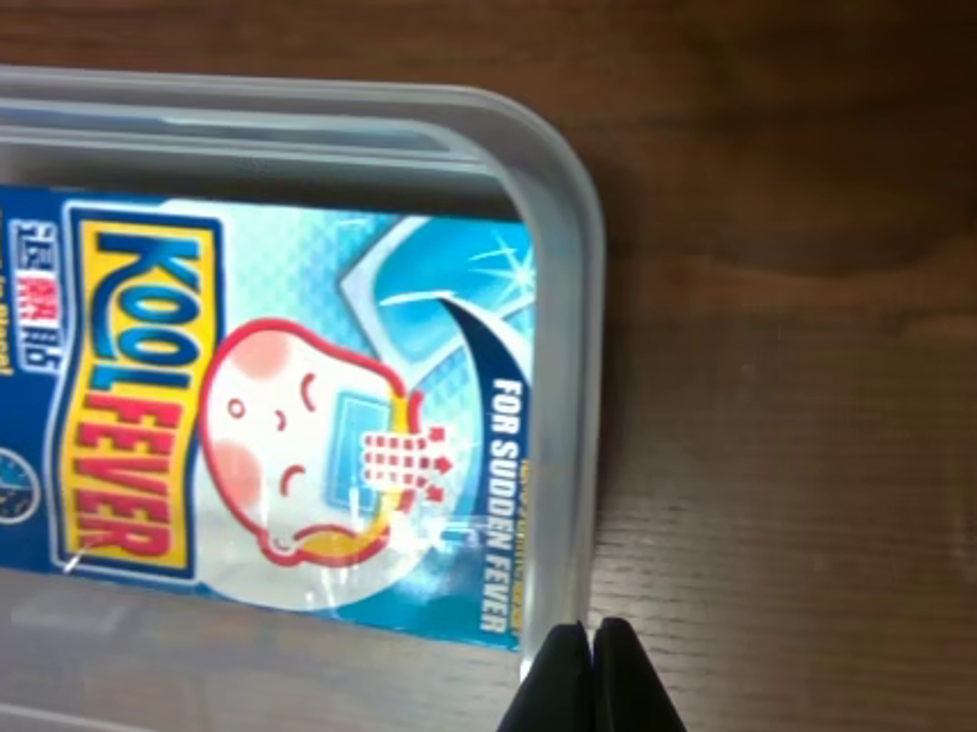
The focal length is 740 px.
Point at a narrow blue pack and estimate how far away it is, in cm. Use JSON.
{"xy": [222, 375], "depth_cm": 18.5}
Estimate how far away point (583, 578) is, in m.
0.205
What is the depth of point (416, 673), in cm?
22.2
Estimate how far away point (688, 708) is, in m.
0.211
